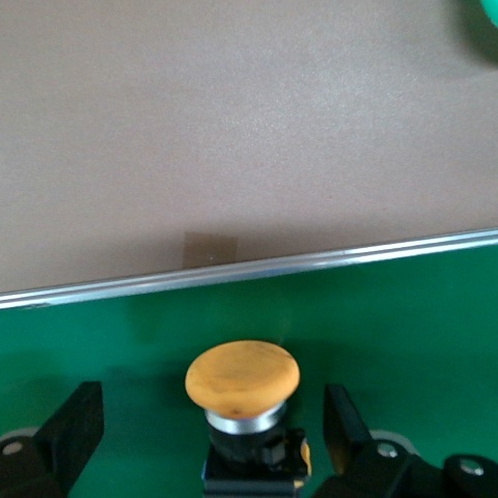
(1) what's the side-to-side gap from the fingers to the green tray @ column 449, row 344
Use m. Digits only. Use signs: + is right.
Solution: +0.088
